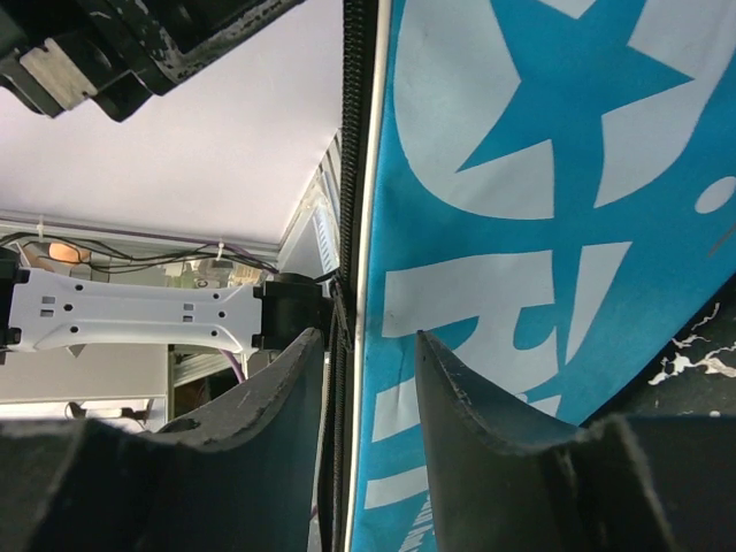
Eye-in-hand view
Prompt: With respect to the gripper, is the blue cover @ (556,206) located on the left or on the right?
Response: right

Prompt: How much farther forward along the approach axis is the blue cover @ (556,206) than the fingertips in centimetres? Just the number.
Response: 4.1

